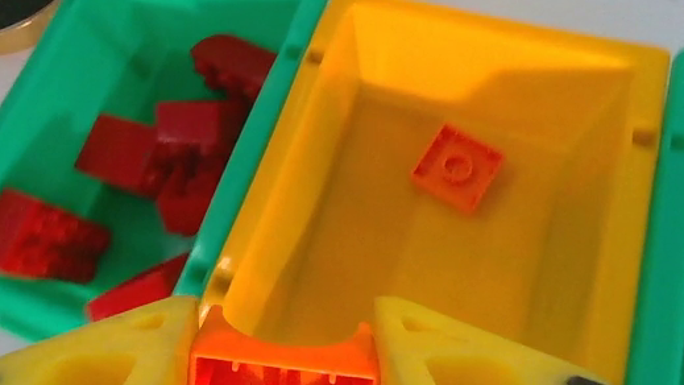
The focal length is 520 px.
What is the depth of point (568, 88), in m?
0.195
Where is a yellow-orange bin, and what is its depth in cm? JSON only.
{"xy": [336, 230], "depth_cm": 24.5}
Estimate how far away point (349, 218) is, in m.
0.246
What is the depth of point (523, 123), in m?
0.231
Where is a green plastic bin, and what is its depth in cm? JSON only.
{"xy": [111, 54], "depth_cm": 26.7}
